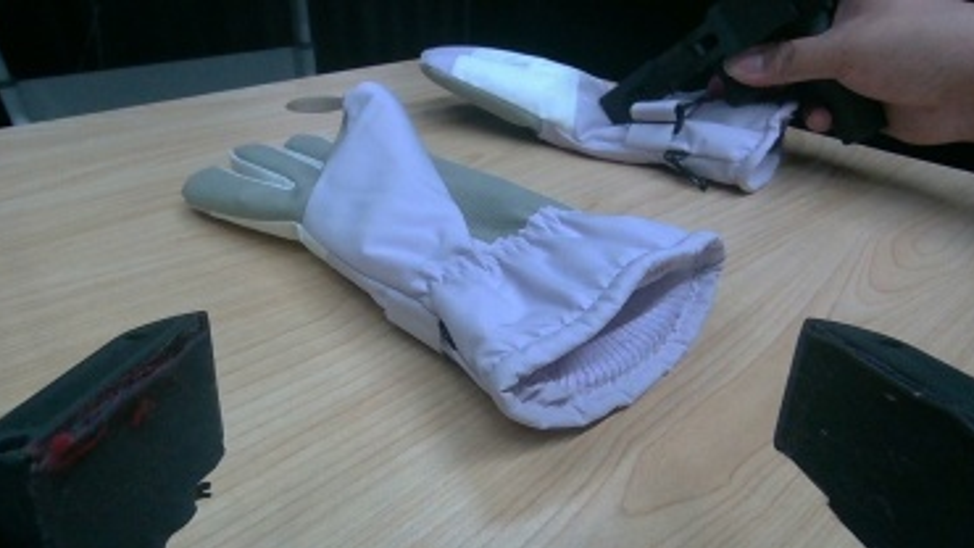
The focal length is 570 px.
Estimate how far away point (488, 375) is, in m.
0.16
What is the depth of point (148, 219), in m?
0.29
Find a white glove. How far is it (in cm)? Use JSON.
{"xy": [693, 135], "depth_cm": 32.9}
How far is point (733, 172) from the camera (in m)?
0.32
